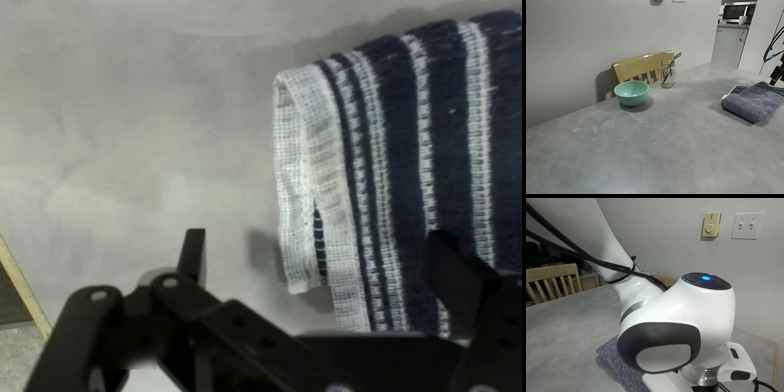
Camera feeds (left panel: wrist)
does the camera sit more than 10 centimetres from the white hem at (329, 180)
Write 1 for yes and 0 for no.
1
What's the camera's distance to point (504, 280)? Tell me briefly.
About 12.1 centimetres from the camera.
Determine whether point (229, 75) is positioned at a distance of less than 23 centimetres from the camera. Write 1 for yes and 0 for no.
1
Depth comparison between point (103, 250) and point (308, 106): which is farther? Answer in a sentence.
Point (103, 250) is the more distant one.
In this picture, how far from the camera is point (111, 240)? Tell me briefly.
20.2 centimetres, roughly.
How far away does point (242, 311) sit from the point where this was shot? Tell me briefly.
9.4 centimetres or so.
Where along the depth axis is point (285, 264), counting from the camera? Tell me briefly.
Somewhere near 20.0 centimetres.
